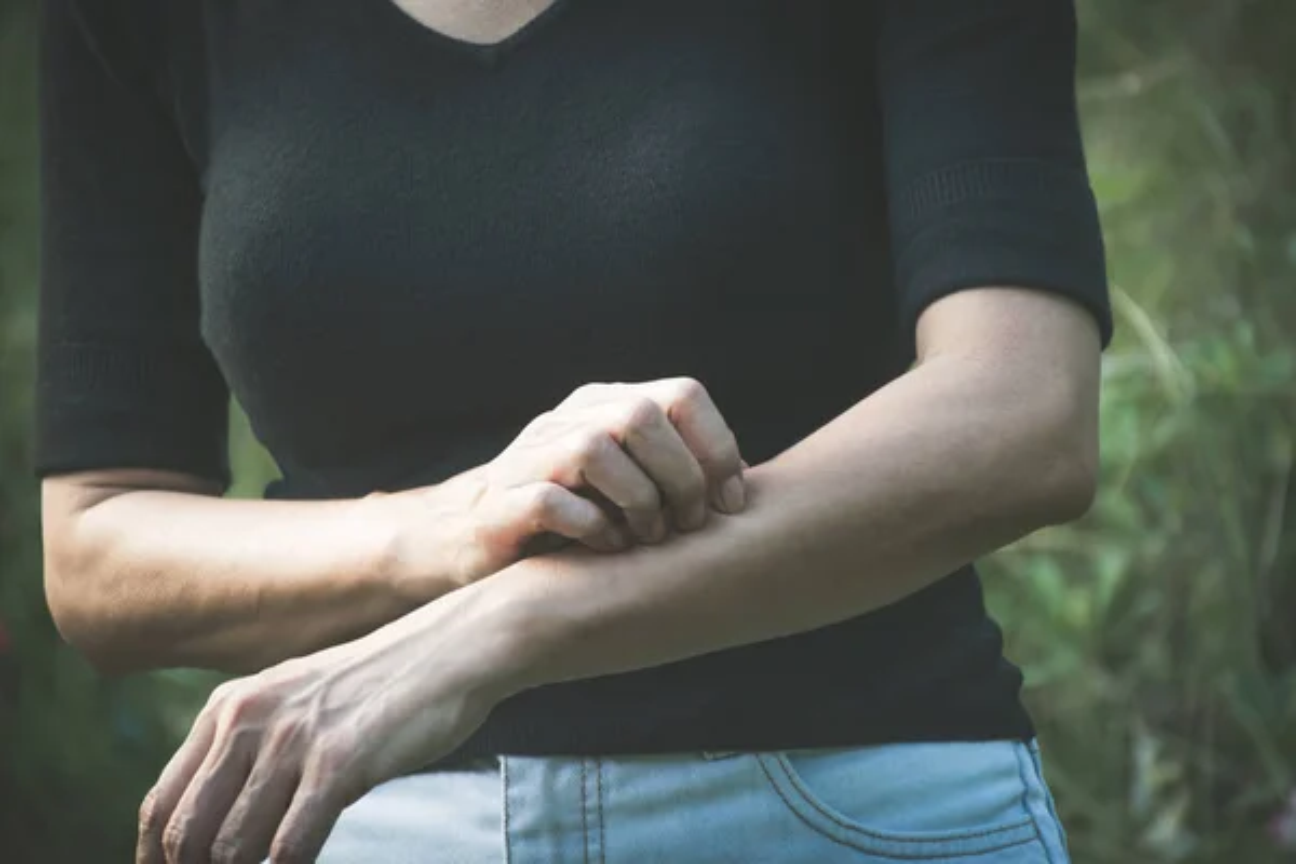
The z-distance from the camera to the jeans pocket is 1.29 m.
